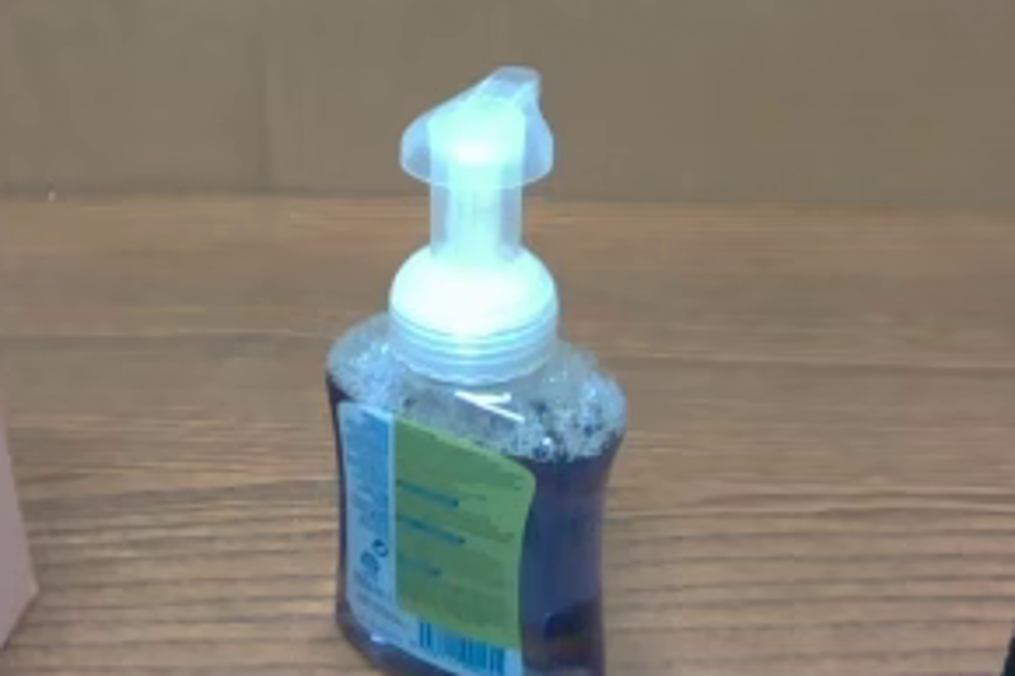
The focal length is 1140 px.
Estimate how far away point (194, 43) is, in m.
0.602
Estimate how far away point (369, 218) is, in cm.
61.1
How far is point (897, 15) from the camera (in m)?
0.585
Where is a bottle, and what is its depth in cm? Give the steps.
Pixel: (477, 408)
Edges: (330, 397), (621, 397)
Apparent size = 621 - 330 = 291 px
Real size ≈ 7.5 cm
Depth = focal length × real size / apparent size = 1140 × 7.5 / 291 = 29.4 cm
